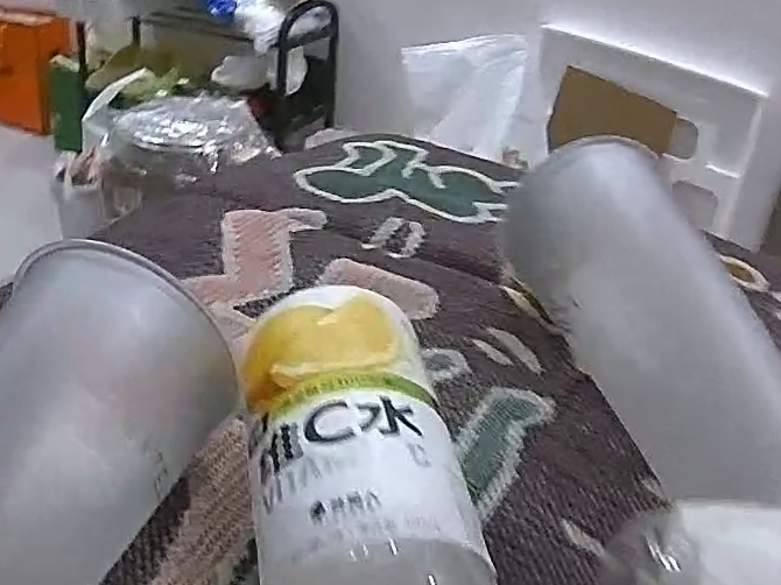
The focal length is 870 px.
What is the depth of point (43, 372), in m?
0.234
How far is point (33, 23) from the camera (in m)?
2.129
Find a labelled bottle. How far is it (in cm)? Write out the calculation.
Location: (360, 512)
Endpoints: (254, 522), (470, 493)
Apparent size = √((470 - 254)² + (522 - 493)²) = 218 px
Physical size ≈ 5.9 cm
Depth = focal length × physical size / apparent size = 870 × 5.9 / 218 = 23.5 cm
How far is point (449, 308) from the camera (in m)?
0.393
